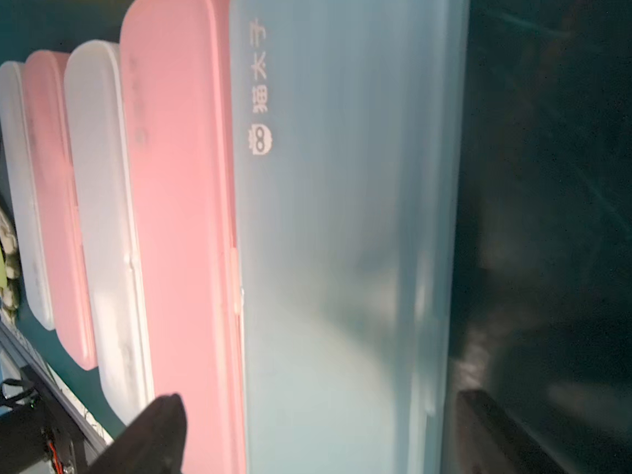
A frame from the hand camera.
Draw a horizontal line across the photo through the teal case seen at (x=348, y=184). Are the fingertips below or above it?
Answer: below
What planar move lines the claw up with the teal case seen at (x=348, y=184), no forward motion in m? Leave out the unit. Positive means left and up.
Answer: -0.009, +0.048
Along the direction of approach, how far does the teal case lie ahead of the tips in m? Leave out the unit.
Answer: 0.029
